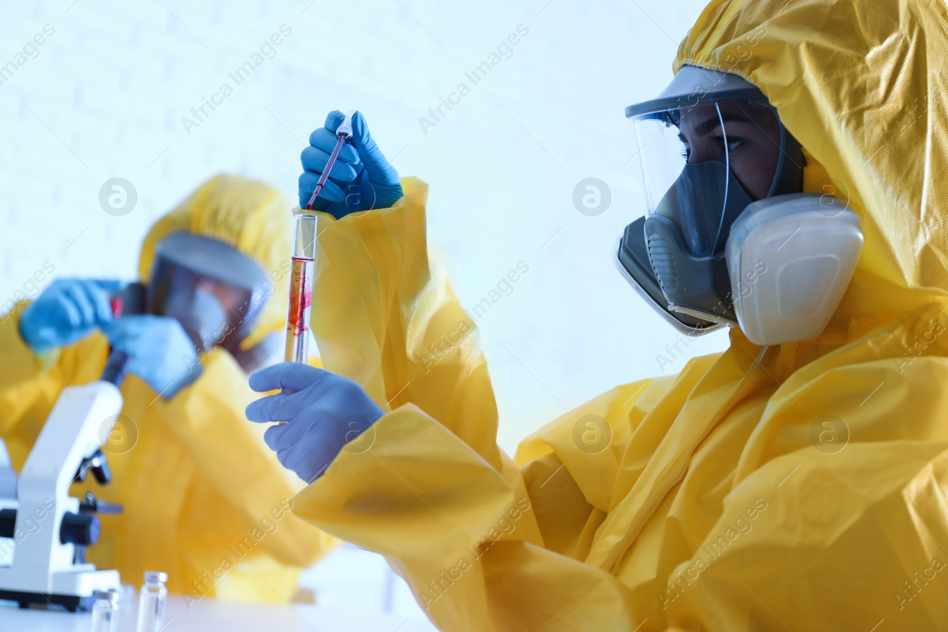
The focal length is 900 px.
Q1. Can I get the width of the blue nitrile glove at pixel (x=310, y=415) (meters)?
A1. 0.106 meters

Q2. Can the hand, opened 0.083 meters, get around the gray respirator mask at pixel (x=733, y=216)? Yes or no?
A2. No

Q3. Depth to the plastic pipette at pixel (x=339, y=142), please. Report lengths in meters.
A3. 0.822 meters

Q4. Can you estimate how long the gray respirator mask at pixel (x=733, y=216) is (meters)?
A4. 0.234 meters

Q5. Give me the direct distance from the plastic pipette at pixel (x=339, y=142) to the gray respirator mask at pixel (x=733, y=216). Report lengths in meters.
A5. 0.355 meters

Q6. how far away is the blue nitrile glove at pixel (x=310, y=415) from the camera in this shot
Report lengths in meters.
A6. 0.704 meters

